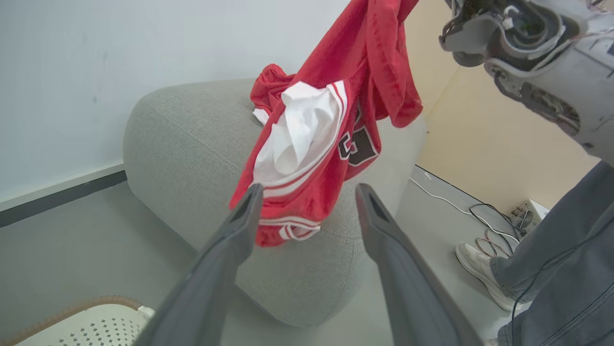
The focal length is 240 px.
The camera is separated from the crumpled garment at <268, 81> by 0.447 metres.
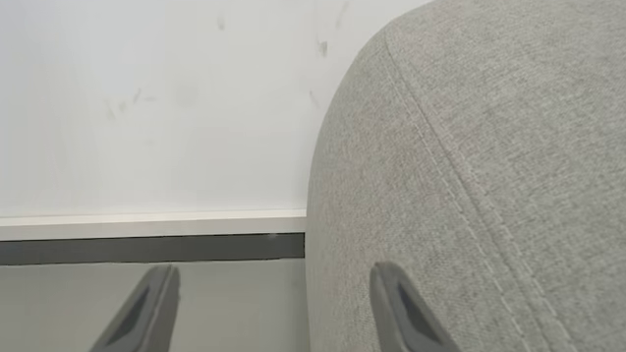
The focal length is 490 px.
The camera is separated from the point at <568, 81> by 0.171 metres.
